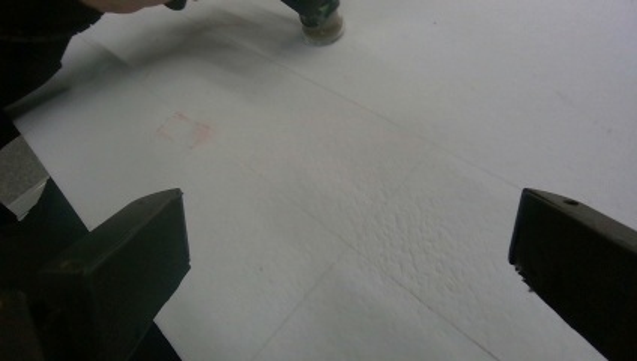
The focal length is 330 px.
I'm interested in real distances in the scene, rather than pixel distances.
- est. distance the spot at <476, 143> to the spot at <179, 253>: 203 mm
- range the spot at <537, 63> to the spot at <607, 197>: 116 mm
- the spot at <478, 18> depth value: 286 mm
